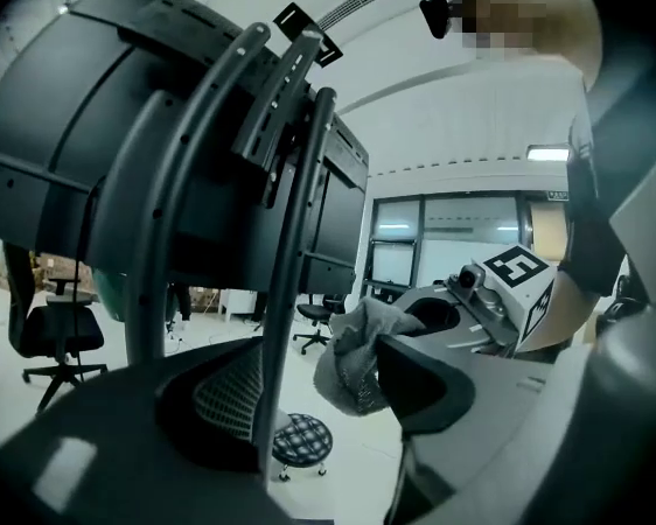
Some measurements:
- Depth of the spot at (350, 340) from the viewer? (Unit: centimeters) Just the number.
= 12.0
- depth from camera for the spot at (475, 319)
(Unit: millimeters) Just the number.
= 140
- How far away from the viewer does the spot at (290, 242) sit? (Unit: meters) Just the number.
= 0.303
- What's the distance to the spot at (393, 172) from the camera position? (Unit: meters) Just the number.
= 2.883
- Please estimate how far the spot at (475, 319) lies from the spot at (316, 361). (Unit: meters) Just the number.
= 2.173
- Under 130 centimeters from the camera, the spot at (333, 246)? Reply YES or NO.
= YES
